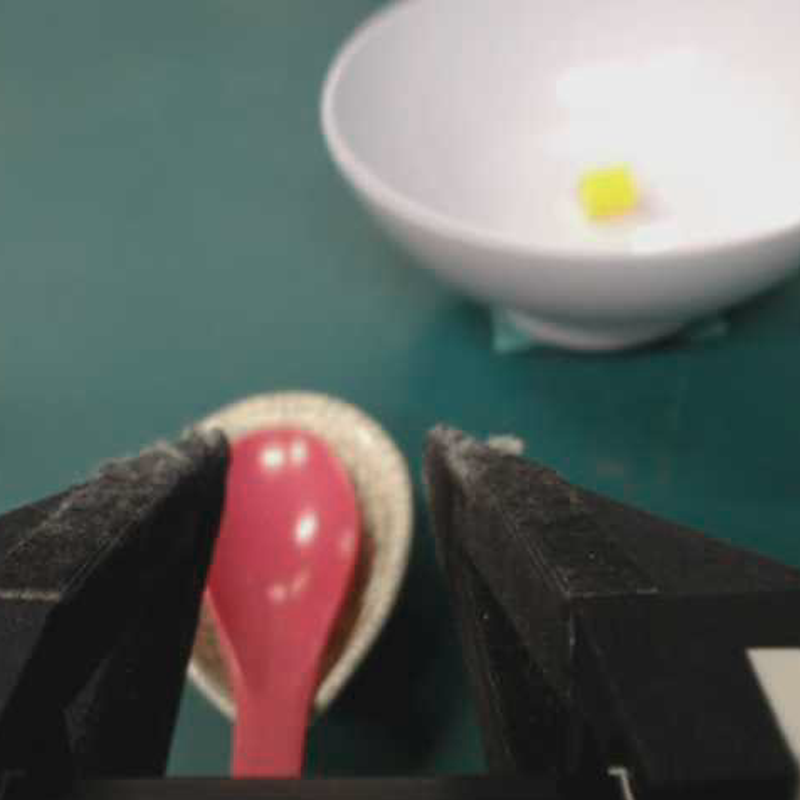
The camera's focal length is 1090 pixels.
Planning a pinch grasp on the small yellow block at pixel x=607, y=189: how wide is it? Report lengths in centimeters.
1.6 cm

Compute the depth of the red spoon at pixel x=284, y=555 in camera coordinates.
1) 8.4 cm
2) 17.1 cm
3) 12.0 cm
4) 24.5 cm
4) 24.5 cm

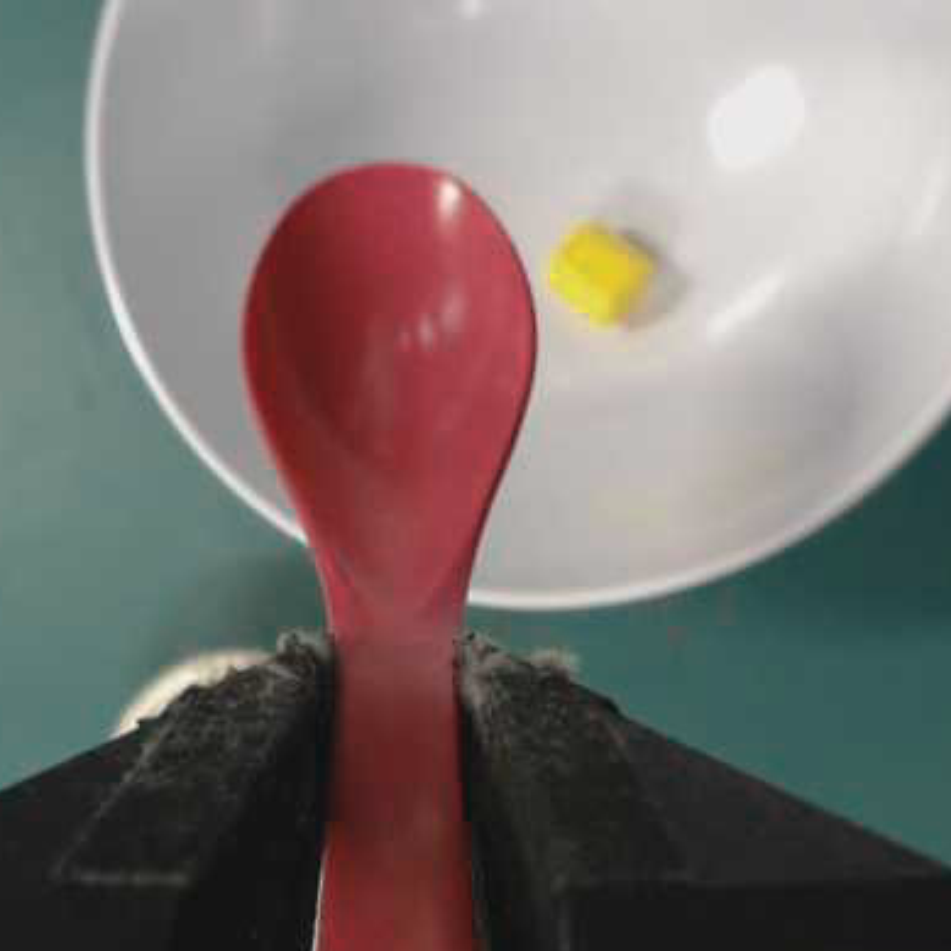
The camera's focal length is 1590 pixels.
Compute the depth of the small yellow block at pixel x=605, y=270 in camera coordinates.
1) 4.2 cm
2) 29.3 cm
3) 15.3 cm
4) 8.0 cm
2) 29.3 cm

